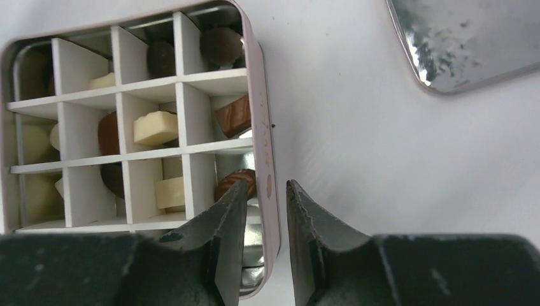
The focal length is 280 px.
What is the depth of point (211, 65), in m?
0.202
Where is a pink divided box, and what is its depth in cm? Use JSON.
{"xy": [38, 205], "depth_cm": 20.5}
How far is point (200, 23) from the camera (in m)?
0.187
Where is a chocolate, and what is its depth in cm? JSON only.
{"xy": [233, 116], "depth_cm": 19.7}
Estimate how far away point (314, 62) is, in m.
0.210
